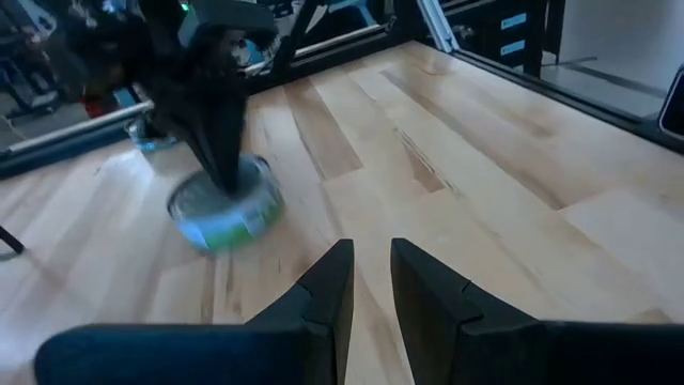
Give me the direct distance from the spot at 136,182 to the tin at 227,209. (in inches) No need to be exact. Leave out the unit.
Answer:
8
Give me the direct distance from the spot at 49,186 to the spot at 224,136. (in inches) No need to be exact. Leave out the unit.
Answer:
14
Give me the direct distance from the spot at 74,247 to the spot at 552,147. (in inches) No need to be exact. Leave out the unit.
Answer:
17
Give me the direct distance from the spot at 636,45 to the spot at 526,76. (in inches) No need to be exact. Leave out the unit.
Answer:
96
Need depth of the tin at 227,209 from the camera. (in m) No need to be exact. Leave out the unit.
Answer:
0.26
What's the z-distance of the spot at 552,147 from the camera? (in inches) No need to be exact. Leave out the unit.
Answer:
10
